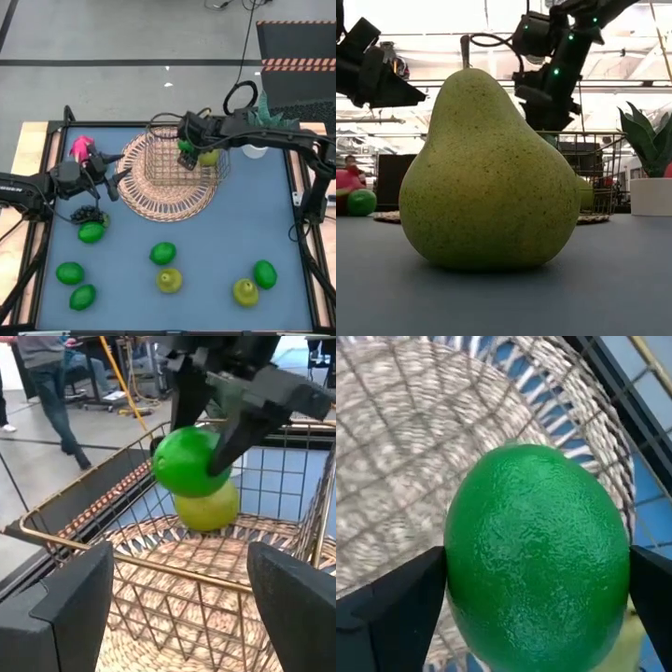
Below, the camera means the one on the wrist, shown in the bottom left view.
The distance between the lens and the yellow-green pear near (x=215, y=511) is 39.7 centimetres.
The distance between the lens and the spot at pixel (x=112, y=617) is 32.5 centimetres.
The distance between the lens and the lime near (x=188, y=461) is 29.4 centimetres.
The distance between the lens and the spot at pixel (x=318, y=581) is 7.7 centimetres.
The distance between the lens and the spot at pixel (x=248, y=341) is 25.3 centimetres.
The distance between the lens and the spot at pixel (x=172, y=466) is 29.6 centimetres.
